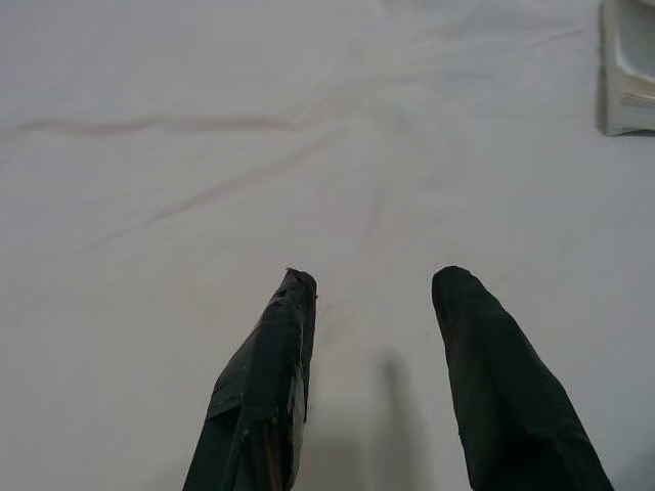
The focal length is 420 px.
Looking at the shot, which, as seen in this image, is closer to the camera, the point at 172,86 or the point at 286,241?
the point at 286,241

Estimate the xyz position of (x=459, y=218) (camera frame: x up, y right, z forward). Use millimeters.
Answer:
(15, 71, 234)

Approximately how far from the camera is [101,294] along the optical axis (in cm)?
24.7

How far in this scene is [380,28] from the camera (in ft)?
1.13

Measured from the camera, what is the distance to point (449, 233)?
0.752 feet

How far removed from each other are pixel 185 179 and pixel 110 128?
109mm

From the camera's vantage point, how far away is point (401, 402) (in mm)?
184

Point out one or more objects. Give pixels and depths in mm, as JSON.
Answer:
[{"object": "book", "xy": [626, 72], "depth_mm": 263}]

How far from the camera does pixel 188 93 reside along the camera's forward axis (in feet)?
1.14

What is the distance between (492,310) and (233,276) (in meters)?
0.18

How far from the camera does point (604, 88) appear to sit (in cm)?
26.3

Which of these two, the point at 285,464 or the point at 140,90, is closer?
the point at 285,464

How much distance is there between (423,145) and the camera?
10.54 inches

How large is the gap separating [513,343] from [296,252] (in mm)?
176

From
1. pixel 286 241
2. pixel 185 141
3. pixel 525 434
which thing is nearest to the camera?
pixel 525 434

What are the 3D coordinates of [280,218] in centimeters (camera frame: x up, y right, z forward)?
(1.7, -3.1, 25.6)

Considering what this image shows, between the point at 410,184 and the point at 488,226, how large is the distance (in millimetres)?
52

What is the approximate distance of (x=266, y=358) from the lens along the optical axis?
70 mm
